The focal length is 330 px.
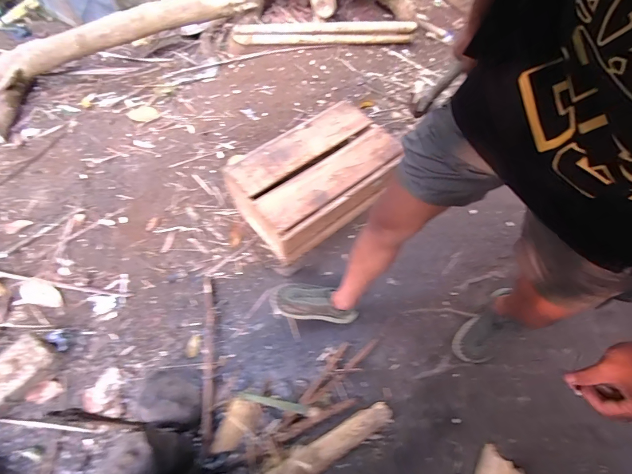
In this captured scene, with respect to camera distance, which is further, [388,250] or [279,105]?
[279,105]

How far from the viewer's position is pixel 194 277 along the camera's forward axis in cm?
111.1

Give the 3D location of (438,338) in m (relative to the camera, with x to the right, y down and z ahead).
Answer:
(0.382, 0.317, 1.027)

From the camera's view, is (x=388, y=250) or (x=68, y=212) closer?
(x=388, y=250)

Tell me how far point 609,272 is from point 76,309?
4.302 feet

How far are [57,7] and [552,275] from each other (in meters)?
2.757

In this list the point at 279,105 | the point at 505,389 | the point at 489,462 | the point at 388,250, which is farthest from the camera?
the point at 279,105

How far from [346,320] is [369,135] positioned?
65.0 cm

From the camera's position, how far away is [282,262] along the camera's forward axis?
3.740ft

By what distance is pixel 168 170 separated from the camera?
4.396 feet

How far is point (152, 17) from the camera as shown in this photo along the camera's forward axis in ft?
4.950

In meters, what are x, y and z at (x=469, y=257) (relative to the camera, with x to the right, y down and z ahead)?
(0.537, 0.071, 1.157)

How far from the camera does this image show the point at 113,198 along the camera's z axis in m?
1.269

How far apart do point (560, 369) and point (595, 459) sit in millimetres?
228

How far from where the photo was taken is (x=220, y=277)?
111.9 cm

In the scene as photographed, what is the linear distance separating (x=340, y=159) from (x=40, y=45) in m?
1.498

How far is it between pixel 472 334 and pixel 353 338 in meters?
0.362

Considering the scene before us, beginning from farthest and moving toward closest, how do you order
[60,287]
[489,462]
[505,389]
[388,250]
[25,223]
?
[25,223] > [60,287] > [505,389] > [489,462] > [388,250]

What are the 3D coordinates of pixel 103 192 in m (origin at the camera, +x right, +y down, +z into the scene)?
(-0.829, -0.174, 1.288)

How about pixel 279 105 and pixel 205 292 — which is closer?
pixel 205 292

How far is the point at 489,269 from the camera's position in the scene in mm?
1132

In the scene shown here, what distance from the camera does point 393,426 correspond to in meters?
0.909

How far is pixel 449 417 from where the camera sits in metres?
0.928
